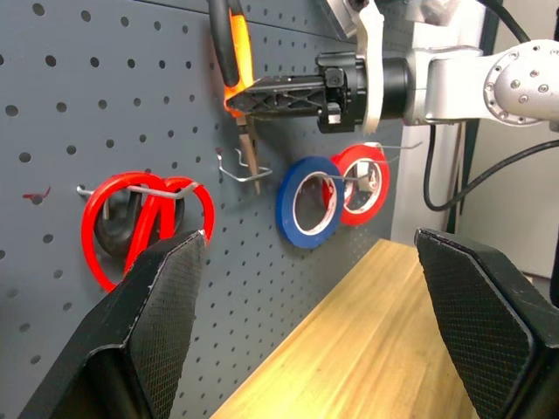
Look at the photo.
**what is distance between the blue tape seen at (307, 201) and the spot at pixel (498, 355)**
14.6 in

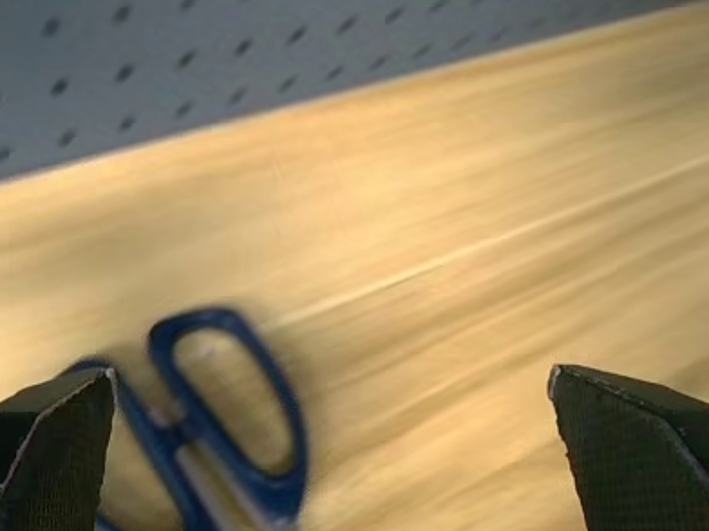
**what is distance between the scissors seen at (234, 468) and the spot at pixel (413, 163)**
6.4 in

